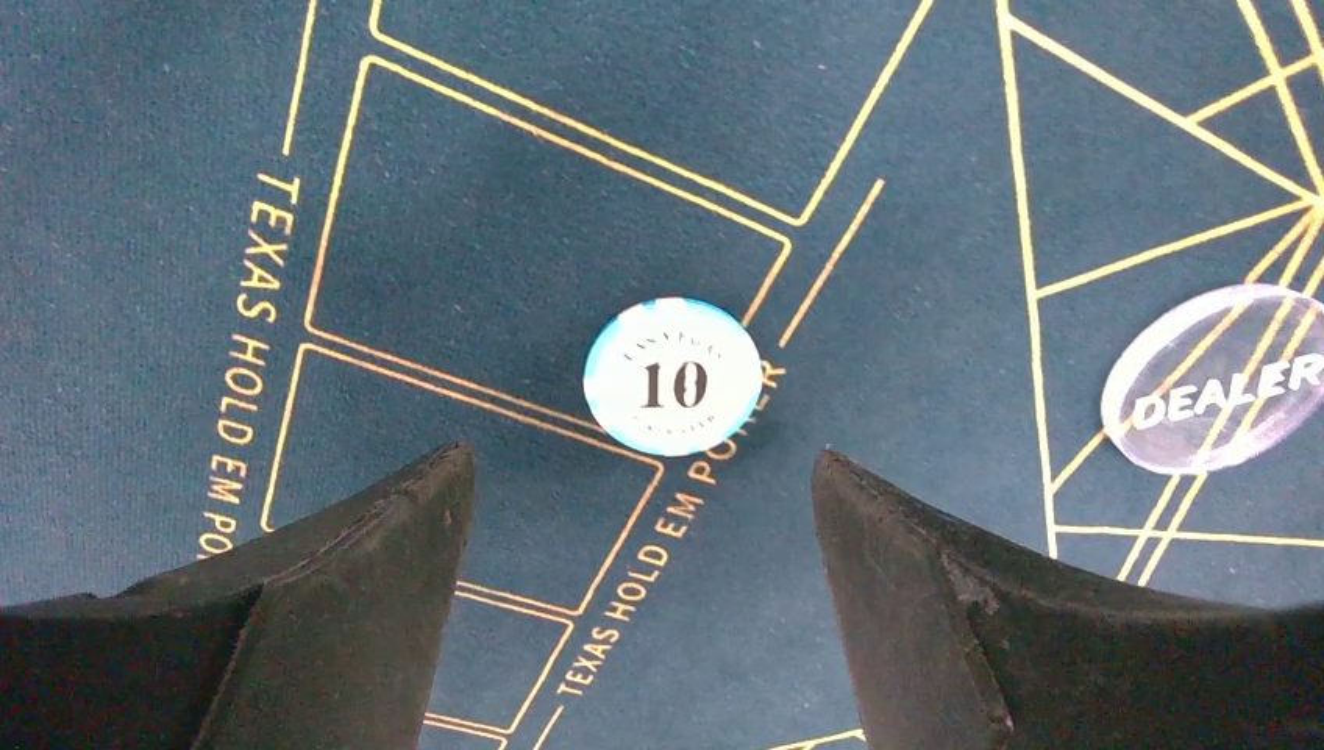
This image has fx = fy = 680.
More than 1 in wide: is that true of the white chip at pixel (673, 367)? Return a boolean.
True
